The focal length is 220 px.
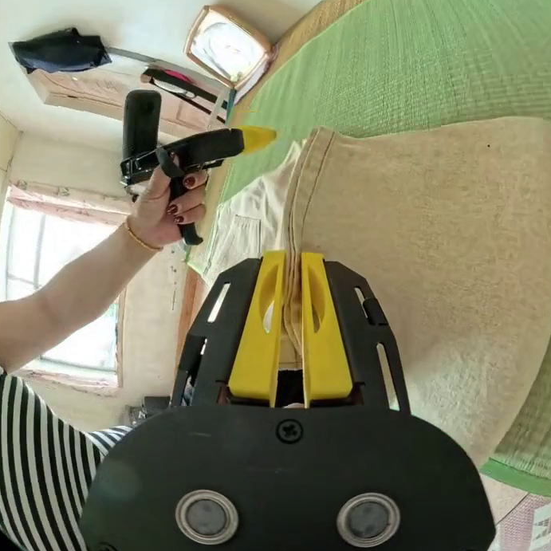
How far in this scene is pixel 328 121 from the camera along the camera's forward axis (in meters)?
0.286

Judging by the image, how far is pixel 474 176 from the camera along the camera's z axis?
116 millimetres

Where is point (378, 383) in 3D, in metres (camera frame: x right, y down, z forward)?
(0.031, 0.034, 0.060)

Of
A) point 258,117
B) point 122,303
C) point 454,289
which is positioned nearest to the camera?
point 454,289

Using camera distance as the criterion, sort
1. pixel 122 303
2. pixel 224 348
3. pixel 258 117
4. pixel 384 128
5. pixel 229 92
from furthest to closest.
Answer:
pixel 122 303 → pixel 229 92 → pixel 258 117 → pixel 384 128 → pixel 224 348

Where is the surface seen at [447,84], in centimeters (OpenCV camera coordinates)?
(17.0, -18.9, 12.7)

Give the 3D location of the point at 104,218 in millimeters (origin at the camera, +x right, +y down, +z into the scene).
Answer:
(-2054, -636, 2200)

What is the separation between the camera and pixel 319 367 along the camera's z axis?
0.068 metres

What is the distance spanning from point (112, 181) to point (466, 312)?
310.9 centimetres

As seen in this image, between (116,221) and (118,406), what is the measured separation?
255.7cm

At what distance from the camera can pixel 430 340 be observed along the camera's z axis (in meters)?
0.140

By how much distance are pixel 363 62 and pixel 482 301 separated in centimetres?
36.1

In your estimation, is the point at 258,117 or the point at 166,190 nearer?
the point at 166,190

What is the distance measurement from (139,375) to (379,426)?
11.681 ft

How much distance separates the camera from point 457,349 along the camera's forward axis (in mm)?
122

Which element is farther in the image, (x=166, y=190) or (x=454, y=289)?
(x=166, y=190)

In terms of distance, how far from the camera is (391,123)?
0.624ft

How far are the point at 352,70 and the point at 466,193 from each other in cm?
29.0

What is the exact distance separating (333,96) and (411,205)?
25.5cm

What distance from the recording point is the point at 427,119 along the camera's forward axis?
153 millimetres

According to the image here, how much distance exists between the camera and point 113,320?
251.3cm

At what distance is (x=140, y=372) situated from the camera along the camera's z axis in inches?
106.13
